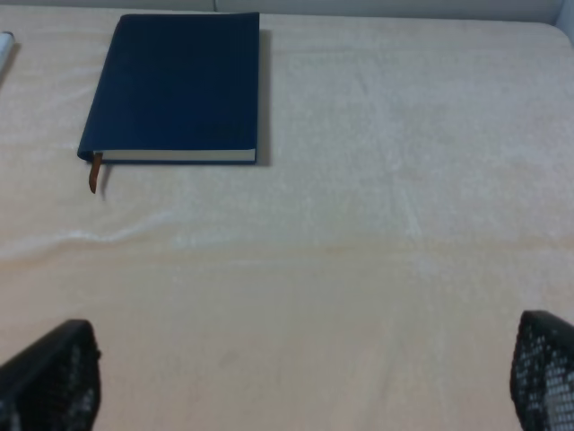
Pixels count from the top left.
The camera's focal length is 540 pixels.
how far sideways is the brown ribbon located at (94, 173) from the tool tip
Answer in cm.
16.8 to the left
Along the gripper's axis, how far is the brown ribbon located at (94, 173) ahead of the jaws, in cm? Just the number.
35.0
